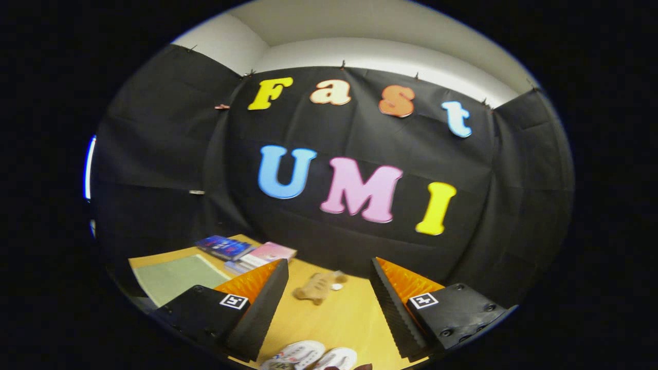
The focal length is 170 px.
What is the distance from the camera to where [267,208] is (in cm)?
90.3

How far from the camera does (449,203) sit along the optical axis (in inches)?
28.61

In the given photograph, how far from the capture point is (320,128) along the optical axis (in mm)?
838

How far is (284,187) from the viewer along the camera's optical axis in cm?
87.6

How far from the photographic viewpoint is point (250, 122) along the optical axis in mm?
925

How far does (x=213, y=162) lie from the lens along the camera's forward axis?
0.94 meters

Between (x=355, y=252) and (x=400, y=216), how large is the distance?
1.007 feet

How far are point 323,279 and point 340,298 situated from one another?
0.12 metres

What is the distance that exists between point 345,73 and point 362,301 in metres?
1.38

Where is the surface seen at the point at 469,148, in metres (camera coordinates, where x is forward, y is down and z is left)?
(0.694, -0.276, -0.764)

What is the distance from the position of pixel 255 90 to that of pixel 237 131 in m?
0.39

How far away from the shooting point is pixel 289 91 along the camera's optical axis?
2.874 ft

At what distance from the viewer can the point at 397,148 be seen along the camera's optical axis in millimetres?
773

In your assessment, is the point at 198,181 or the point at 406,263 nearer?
the point at 406,263

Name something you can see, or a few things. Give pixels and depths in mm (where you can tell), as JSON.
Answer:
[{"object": "small tan toy", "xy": [316, 288], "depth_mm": 518}, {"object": "wooden table", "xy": [340, 318]}, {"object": "green mat", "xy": [175, 277]}]

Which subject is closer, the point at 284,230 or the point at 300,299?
the point at 300,299

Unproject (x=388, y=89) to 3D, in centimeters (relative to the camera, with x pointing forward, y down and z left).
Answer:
(77.7, -68.3, -32.4)

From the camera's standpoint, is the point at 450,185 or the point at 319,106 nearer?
the point at 450,185
